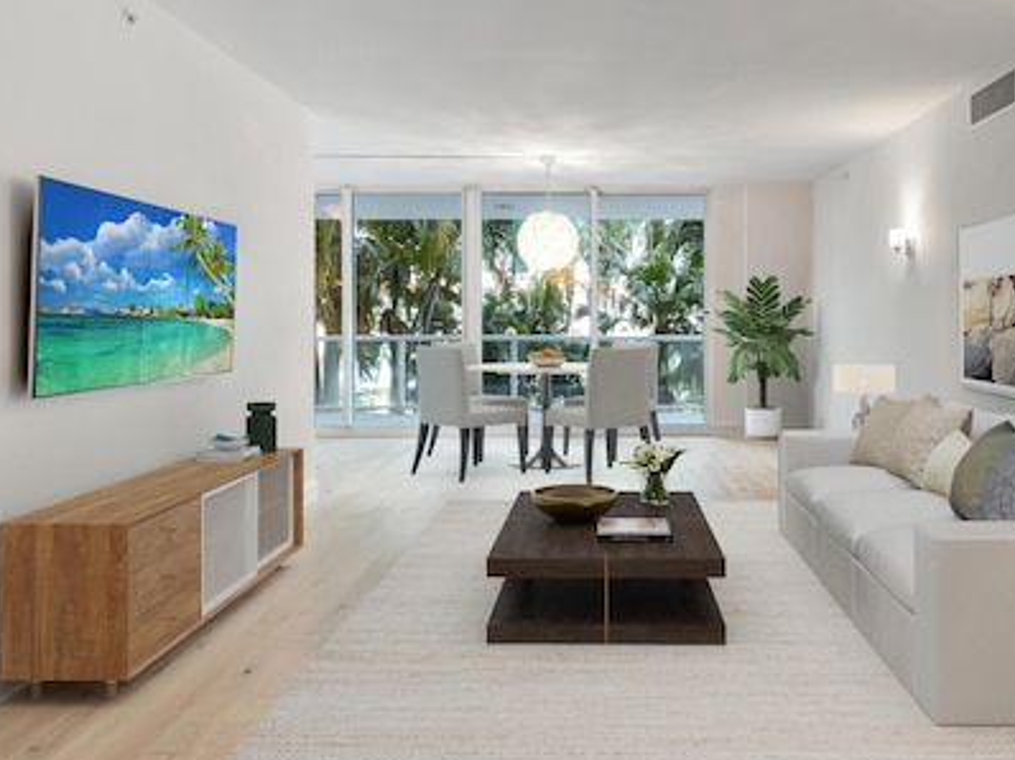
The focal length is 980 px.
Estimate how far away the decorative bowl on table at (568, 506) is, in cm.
425.8
